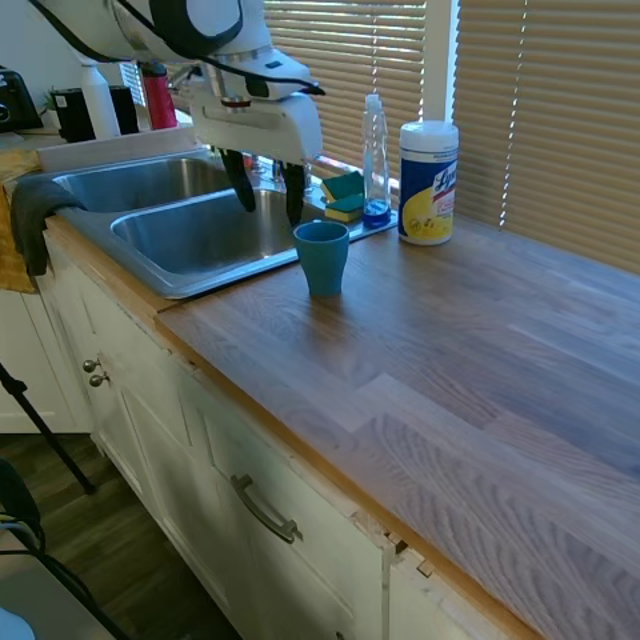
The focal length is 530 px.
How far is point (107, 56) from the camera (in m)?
0.548
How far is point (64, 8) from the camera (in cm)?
50.2
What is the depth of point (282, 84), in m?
0.572
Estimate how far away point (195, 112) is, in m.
0.685
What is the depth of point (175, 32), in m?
0.483
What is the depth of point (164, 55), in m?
0.511
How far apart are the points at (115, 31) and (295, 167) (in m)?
0.229
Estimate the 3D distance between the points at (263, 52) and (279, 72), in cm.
3.5
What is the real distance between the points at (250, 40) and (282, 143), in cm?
11.0
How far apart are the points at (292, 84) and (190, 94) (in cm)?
17.3
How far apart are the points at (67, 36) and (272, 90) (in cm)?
20.4
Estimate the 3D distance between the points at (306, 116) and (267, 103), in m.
0.044
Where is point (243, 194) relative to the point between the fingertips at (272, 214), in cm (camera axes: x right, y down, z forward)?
-4.0, -2.7, -0.4
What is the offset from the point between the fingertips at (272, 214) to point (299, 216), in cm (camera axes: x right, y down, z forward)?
4.1, 0.9, -2.5
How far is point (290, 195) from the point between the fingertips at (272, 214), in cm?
7.0
